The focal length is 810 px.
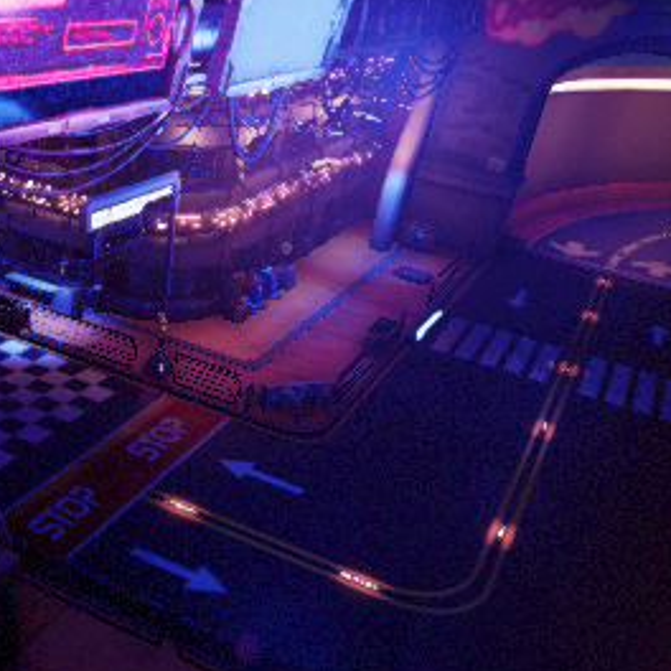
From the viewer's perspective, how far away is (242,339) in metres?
34.4

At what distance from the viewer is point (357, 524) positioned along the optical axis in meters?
24.2

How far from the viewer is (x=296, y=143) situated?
4097cm

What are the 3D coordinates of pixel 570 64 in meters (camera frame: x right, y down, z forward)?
(11.68, -13.39, 49.37)

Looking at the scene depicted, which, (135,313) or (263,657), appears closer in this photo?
(263,657)

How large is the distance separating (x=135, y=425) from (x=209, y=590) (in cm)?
843

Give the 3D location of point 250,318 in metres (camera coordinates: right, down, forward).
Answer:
(-3.87, -0.54, 36.54)

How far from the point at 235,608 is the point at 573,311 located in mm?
30482

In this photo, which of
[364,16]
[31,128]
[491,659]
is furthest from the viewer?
[364,16]

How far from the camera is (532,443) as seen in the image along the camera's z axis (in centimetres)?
3120

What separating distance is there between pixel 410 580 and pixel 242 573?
4697 mm

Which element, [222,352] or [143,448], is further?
[222,352]

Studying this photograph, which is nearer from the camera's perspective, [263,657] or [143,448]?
[263,657]

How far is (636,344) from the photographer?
4264 centimetres

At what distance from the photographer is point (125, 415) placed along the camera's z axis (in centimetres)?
2732

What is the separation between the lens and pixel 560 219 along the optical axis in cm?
6234

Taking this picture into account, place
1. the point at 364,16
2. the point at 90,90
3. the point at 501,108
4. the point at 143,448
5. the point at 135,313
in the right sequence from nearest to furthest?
the point at 90,90, the point at 143,448, the point at 364,16, the point at 135,313, the point at 501,108

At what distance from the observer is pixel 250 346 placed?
111 feet

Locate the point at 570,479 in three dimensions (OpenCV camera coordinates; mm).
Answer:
(7882, 5154, 29302)

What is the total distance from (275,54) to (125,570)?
14.0m

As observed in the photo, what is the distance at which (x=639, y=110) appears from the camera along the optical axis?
225 ft

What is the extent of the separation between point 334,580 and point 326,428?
322 inches

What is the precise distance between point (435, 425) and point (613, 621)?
10302 mm
